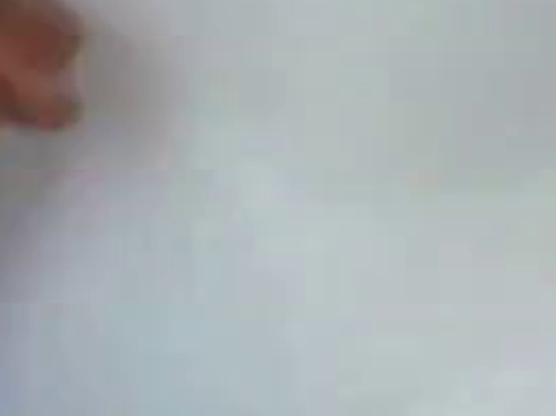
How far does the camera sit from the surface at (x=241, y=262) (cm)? 18.7
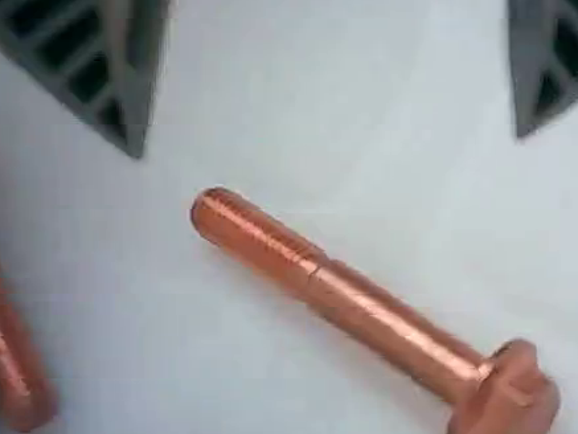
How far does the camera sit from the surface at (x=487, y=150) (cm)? 21.3
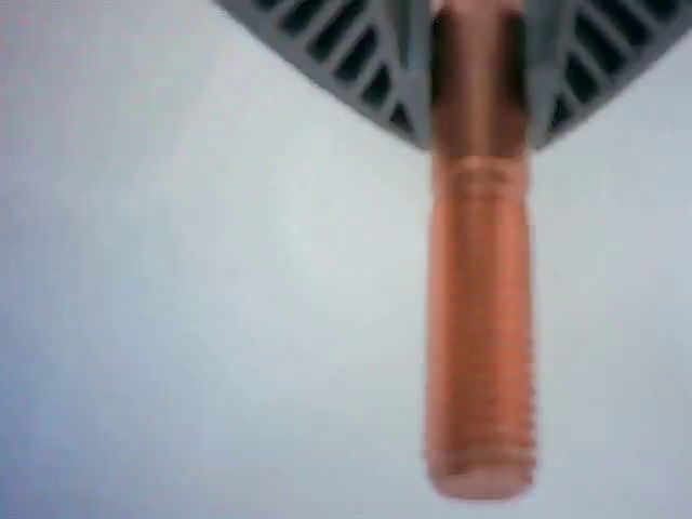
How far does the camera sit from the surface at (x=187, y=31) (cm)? 15.6
